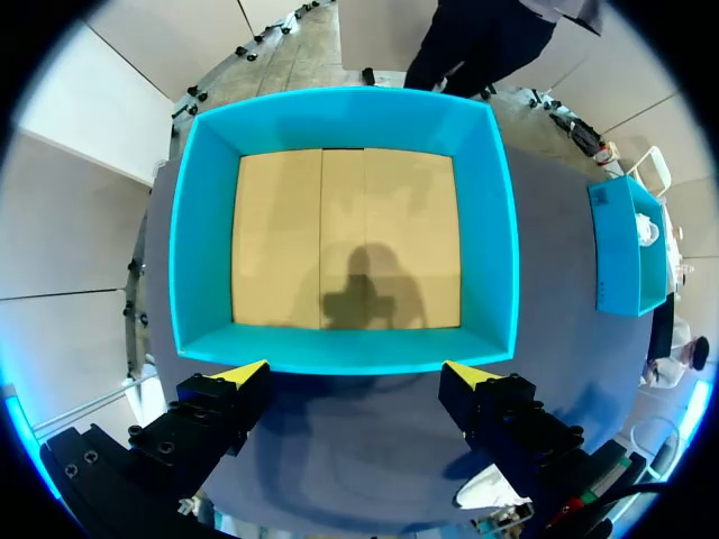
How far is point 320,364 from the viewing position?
0.210 metres

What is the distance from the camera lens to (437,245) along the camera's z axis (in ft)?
1.118

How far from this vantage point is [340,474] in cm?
34.6

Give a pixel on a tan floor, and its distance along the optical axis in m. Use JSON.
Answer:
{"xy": [343, 303], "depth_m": 0.341}

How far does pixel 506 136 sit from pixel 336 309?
1534 millimetres

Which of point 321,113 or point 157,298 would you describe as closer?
point 321,113

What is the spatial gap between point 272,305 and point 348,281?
121mm

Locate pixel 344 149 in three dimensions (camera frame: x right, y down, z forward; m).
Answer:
(-0.021, -0.197, 0.338)

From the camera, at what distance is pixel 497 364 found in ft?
1.134

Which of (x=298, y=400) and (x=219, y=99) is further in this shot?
(x=219, y=99)

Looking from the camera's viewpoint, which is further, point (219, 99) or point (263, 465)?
point (219, 99)

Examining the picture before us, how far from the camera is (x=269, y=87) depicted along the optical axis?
41.94 inches

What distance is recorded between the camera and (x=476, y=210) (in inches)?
10.97

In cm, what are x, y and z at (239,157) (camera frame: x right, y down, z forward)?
(-19.9, -19.9, 33.2)

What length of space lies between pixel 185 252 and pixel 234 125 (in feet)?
0.596

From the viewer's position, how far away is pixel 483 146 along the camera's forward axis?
23.3 cm

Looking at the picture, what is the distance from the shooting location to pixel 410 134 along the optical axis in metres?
0.289

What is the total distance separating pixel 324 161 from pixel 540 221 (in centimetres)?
40.6
